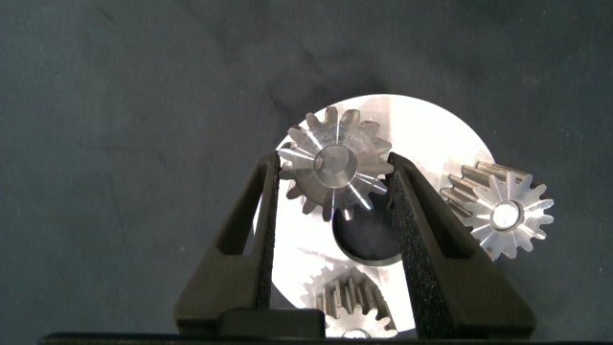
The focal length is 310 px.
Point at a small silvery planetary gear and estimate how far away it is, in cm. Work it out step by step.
Location: (335, 166)
Opposite edges: (283, 166), (385, 161)
Span in the image = √((385 − 283)² + (166 − 161)²) = 102 px
Physical span ≈ 3.8 cm
Distance from the camera = focal length × physical span / span in the image = 310 × 3.8 / 102 = 11.5 cm
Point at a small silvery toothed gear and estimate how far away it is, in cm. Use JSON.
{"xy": [494, 202], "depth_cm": 13.5}
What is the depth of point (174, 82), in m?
0.164
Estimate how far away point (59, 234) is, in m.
0.182
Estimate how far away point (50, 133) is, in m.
0.171
